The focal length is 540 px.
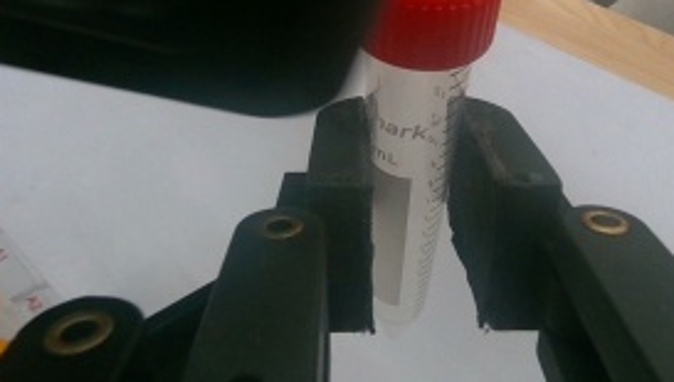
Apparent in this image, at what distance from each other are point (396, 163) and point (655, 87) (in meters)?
0.336

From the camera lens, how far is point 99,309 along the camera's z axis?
6.3 cm

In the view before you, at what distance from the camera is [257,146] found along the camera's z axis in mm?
297

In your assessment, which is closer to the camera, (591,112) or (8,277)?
(8,277)

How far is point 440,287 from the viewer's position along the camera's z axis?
240 mm

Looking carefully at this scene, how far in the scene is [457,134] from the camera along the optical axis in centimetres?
8.8

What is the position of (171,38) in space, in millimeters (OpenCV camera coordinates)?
(-12, -11, 39)

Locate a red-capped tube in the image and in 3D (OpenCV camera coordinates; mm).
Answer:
(418, 124), at (12, -10, 80)

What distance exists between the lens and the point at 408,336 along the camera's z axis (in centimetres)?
22.8

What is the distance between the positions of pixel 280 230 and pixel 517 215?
0.110 feet

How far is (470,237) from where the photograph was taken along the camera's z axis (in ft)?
0.289

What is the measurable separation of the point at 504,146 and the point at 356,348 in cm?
16.0

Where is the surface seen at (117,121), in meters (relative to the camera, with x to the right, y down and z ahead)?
(-0.125, -0.040, 0.312)

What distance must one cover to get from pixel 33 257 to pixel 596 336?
0.262m

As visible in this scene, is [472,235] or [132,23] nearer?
[132,23]

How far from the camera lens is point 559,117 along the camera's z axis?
30.2 cm

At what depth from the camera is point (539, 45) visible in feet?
1.130

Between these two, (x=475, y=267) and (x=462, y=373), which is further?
(x=462, y=373)
